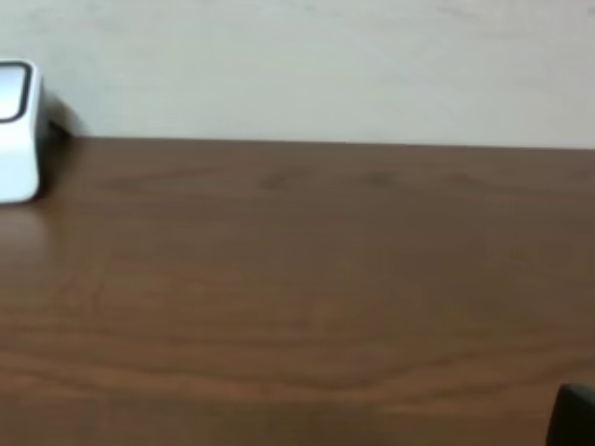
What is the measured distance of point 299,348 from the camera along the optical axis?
1.177ft

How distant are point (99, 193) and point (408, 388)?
0.987 feet

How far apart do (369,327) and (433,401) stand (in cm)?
6.4

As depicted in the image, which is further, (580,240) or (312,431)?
(580,240)

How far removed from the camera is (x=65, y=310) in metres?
0.368

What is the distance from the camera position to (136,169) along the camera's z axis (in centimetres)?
54.5

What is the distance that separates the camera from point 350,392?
333mm

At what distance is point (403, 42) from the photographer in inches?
21.71

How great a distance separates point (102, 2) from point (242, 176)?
0.196 m

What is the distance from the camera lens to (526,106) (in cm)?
58.7

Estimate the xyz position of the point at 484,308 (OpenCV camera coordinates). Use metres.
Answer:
(0.117, 0.055, 0.407)

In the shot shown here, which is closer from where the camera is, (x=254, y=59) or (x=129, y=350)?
(x=129, y=350)

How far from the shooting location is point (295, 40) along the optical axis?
1.793ft

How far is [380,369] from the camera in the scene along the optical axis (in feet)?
1.152

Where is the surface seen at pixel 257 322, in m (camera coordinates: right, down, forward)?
(-0.025, 0.061, 0.376)

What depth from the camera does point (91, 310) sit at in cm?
37.1

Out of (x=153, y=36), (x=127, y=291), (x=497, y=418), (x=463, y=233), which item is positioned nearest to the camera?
(x=497, y=418)

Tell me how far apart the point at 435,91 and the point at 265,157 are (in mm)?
165

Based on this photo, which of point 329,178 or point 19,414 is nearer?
point 19,414

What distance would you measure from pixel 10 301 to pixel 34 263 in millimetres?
43

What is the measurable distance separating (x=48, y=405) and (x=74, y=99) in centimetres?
35.0

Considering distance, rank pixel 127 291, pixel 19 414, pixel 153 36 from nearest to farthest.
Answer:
pixel 19 414
pixel 127 291
pixel 153 36

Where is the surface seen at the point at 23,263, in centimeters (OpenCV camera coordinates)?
(-19.2, 2.8, 40.8)
